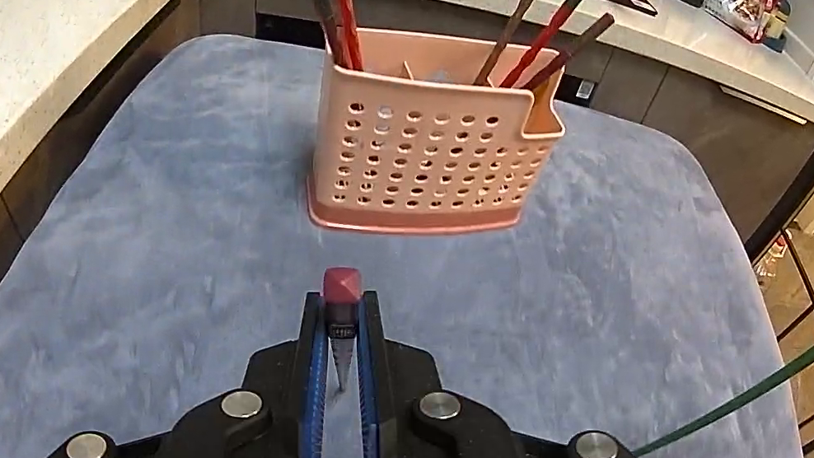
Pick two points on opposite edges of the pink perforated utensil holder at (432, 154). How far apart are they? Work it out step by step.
Actual span ≈ 16.0 cm
Edges: (428, 233), (449, 36)
Span in the image = √((449 - 428)² + (233 - 36)²) = 198 px
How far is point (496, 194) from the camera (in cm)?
40.2
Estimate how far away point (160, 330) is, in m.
0.316
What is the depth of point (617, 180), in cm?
50.4
